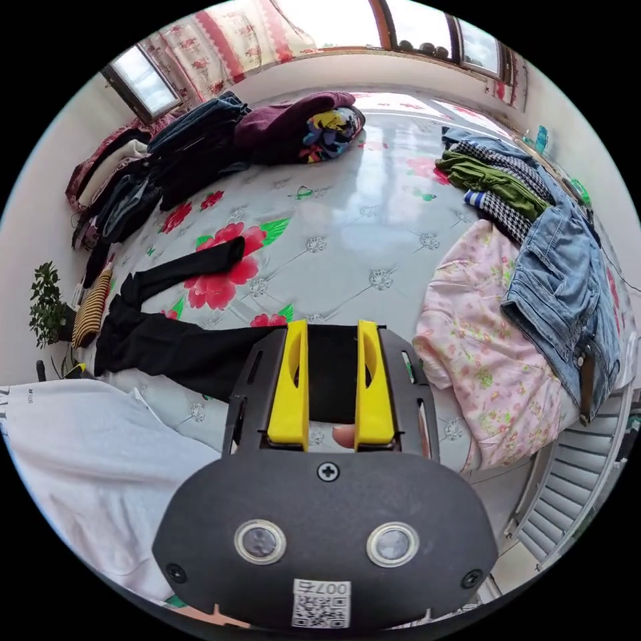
depth to point (x=199, y=412): 27.4 centimetres.
camera-to-point (x=220, y=388) distance: 27.5 centimetres.
point (x=226, y=182) distance to camera: 46.6 centimetres.
point (x=203, y=406) distance from lens: 27.5 centimetres.
lens-to-point (x=455, y=441) distance: 19.6 centimetres.
